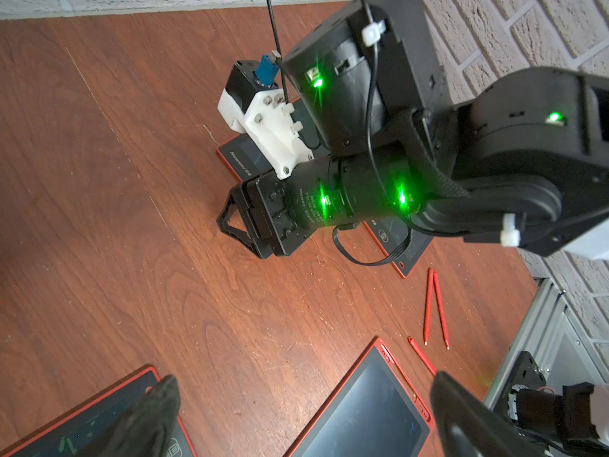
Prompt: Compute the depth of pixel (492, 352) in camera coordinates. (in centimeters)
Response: approx. 43.8 cm

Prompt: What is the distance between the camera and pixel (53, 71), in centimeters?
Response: approx. 27.3 cm

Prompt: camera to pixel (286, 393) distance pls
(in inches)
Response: approx. 11.1 in

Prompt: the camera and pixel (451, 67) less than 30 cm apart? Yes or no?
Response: no

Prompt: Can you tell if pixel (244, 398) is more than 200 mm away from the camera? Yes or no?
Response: yes

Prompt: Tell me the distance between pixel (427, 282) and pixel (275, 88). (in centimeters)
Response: approx. 35.5 cm

